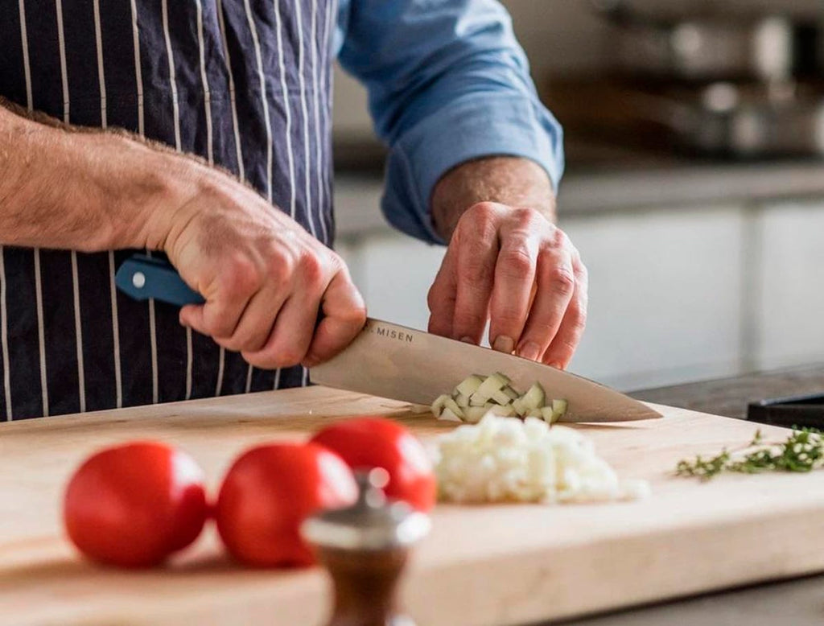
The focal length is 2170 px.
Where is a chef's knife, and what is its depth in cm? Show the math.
Position in the image: (411, 357)
Endpoints: (114, 279), (658, 415)
Apparent span = sqrt((658 - 114)^2 + (415 - 279)^2) = 561 px
True span ≈ 33.4 cm
Distance from the camera = focal length * true span / apparent span = 2170 * 33.4 / 561 = 129.2 cm
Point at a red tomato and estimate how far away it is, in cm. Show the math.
Position in the image: (134, 504)
Endpoints: (65, 524), (202, 486)
Apparent span = sqrt((202 - 65)^2 + (524 - 486)^2) = 142 px
True span ≈ 6.4 cm
Distance from the camera = focal length * true span / apparent span = 2170 * 6.4 / 142 = 97.8 cm
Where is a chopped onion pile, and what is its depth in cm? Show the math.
Position in the image: (525, 464)
Endpoints: (434, 453), (648, 484)
Apparent span = sqrt((648 - 434)^2 + (484 - 453)^2) = 216 px
True span ≈ 10.7 cm
Distance from the camera = focal length * true span / apparent span = 2170 * 10.7 / 216 = 107.5 cm
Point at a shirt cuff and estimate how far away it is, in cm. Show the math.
Position in the image: (460, 146)
Endpoints: (383, 196), (546, 110)
Apparent span = sqrt((546 - 383)^2 + (196 - 110)^2) = 184 px
True span ≈ 13.0 cm
Distance from the camera = focal length * true span / apparent span = 2170 * 13.0 / 184 = 153.3 cm
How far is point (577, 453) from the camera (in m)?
1.078
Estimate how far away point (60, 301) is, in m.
1.322
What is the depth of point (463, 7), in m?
1.564
